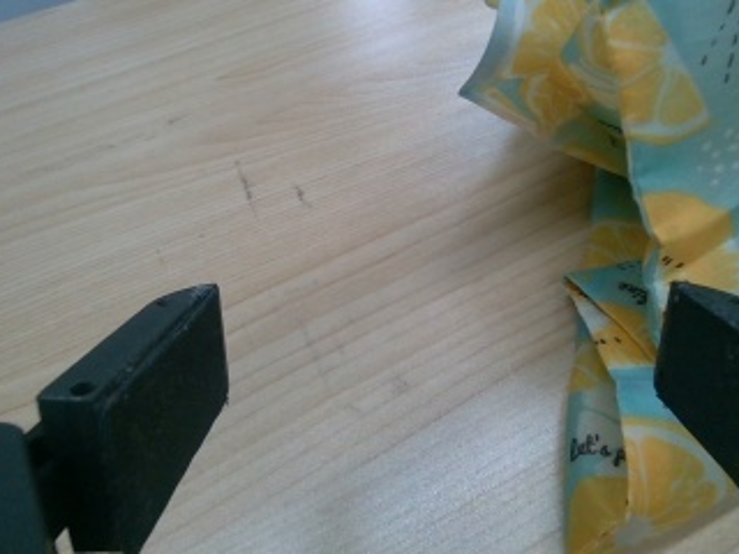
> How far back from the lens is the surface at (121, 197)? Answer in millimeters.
It's about 237 mm away.
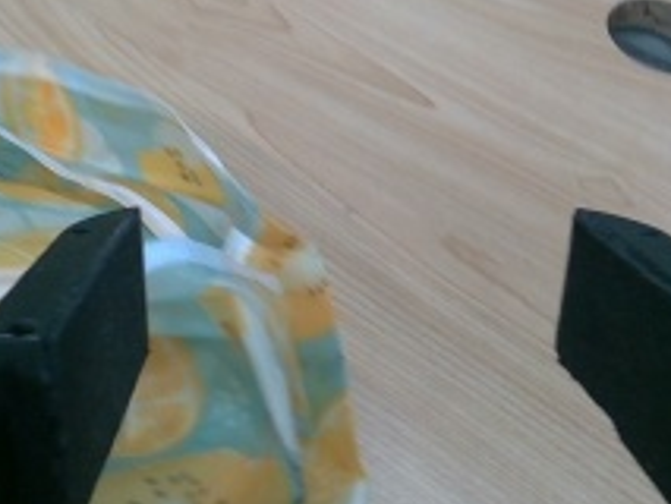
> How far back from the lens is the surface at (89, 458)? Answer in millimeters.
It's about 77 mm away.
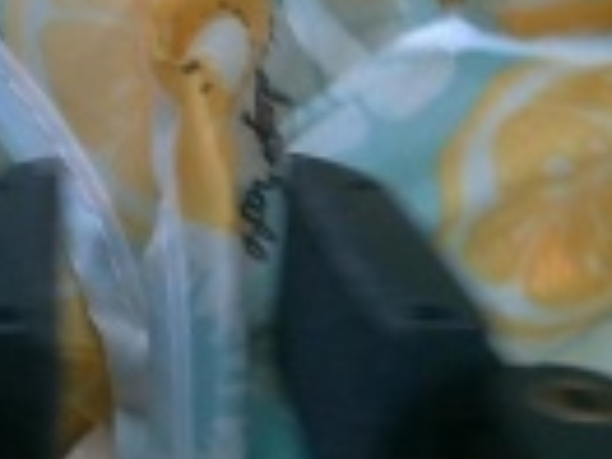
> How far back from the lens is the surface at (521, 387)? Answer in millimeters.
It's about 77 mm away.
